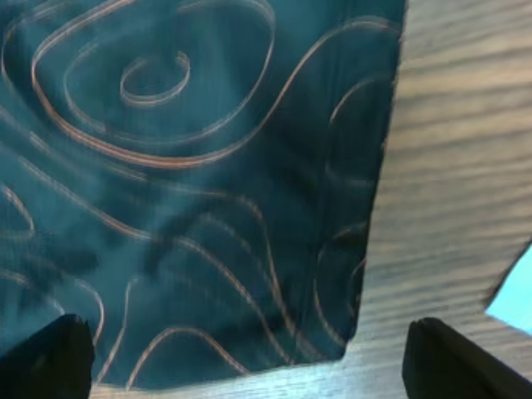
Q: If the black garment @ (74,105) must leave the photo by the nearest side, which way does it travel, right or left?
A: left
Q: To tow the black garment @ (74,105) toward the nearer side edge of the picture, do you pull it left?
A: yes
